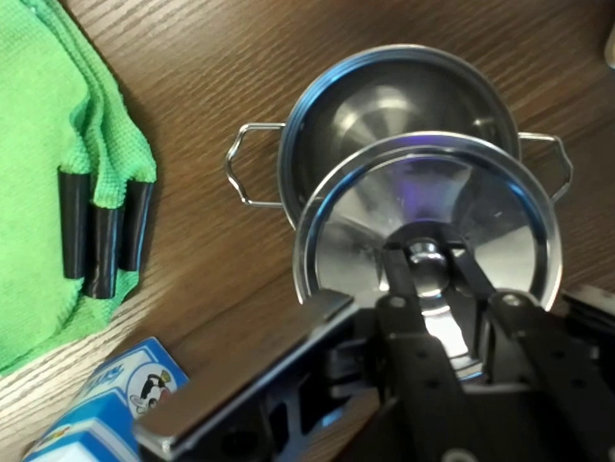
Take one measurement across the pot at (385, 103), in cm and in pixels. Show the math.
Real size ≈ 12.9 cm
Edges: (230, 146), (513, 119)
Size in the image = sqrt((513 - 230)^2 + (146 - 119)^2) = 284 px
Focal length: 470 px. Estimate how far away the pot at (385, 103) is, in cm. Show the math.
Depth = focal length * real size / size in the image = 470 * 12.9 / 284 = 21.3 cm
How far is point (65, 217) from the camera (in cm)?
21.0
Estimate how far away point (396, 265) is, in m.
0.157
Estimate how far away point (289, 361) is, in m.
0.102
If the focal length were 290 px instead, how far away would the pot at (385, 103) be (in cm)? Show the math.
Depth = focal length * real size / size in the image = 290 * 12.9 / 284 = 13.2 cm
